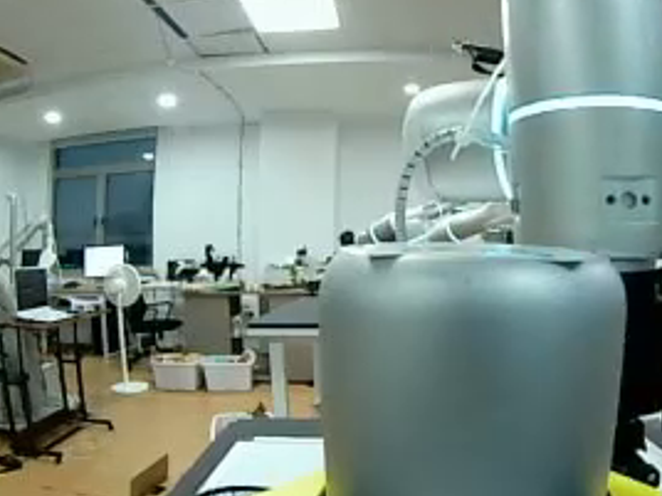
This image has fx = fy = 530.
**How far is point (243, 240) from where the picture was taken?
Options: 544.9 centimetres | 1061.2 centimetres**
544.9 centimetres

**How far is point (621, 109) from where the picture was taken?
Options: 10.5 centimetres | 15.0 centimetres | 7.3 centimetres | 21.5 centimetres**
21.5 centimetres

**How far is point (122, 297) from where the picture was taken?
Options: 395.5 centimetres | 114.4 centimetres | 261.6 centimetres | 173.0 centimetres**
395.5 centimetres

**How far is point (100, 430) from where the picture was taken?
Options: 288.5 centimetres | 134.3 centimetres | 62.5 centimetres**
288.5 centimetres

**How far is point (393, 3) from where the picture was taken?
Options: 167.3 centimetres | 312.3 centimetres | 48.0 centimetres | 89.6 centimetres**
312.3 centimetres

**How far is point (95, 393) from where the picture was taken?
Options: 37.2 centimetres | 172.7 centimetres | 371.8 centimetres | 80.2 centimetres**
371.8 centimetres

